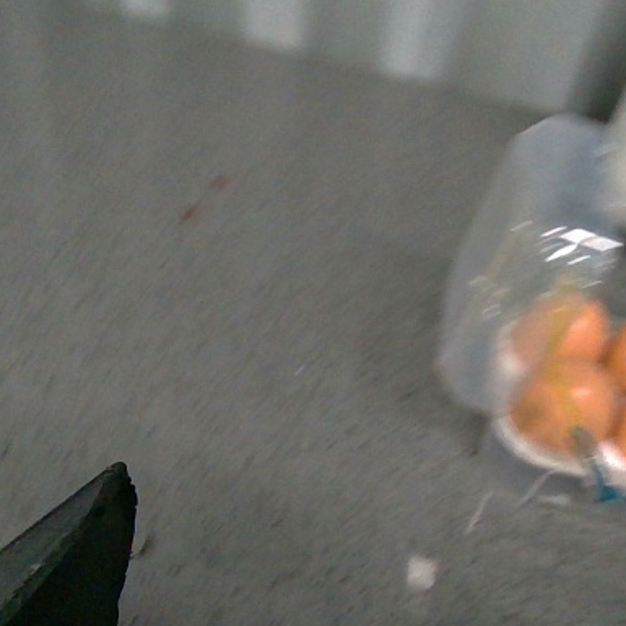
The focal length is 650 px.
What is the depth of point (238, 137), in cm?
52.9
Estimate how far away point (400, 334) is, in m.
0.35
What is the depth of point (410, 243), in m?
0.43
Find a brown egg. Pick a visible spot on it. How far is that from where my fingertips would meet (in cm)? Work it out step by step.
Where the fingertips would meet: at (397, 486), depth ~ 10.2 cm
Brown egg: at (571, 392), depth ~ 25.6 cm
Ahead = object depth - fingertip depth = 25.6 - 10.2 = 15.4 cm
Right of the fingertips ~ 8.2 cm
Down from the fingertips ~ -0.4 cm
Distance = sqrt(ahead**2 + right**2 + down**2) = sqrt(15.4**2 + 8.2**2 + (-0.4)**2) = 17.5 cm
